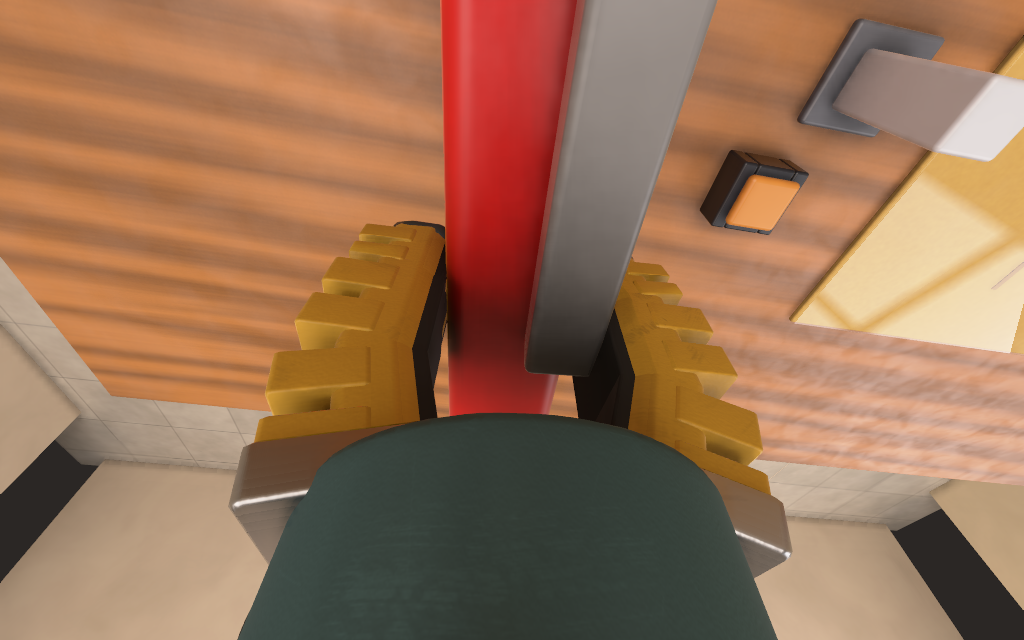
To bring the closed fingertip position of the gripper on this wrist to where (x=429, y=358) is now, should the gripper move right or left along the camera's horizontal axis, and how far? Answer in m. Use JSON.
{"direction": "left", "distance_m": 0.018}

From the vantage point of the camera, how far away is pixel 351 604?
3.5cm

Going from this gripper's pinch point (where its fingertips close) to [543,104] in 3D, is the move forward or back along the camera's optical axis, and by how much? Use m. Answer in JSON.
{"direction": "back", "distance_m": 0.046}

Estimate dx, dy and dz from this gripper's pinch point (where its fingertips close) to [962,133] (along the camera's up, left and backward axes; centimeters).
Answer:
(8.7, -22.3, -7.7)

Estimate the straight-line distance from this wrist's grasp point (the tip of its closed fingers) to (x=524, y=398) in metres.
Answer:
0.032

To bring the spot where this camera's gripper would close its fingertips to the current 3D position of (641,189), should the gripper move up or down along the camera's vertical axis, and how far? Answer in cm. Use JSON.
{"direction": "up", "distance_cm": 1.8}

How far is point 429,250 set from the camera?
0.334 ft

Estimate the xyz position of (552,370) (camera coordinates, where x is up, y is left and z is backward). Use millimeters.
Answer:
(-13, -10, -101)

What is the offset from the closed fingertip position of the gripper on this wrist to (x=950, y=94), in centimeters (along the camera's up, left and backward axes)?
(10.7, -21.9, -7.9)

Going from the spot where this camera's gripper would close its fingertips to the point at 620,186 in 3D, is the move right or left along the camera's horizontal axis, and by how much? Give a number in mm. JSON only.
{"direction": "right", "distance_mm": 19}

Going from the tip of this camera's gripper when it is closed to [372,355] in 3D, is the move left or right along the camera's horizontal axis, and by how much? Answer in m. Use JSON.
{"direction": "left", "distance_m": 0.025}

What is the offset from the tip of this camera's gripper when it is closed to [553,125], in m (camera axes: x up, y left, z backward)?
(0.031, -0.008, 0.044)

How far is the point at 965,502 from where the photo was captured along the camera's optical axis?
80.64 inches

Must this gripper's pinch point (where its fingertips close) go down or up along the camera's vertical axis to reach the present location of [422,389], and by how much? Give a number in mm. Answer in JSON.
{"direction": "down", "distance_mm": 18}

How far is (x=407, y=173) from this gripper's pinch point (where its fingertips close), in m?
0.234

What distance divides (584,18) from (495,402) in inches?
4.03

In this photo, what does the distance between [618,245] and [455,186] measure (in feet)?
0.117

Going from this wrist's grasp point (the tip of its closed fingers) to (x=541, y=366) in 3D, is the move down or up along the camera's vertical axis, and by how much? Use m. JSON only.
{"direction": "down", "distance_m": 0.017}

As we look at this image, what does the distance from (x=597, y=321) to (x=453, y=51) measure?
0.059m

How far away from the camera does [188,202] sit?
12.81 inches
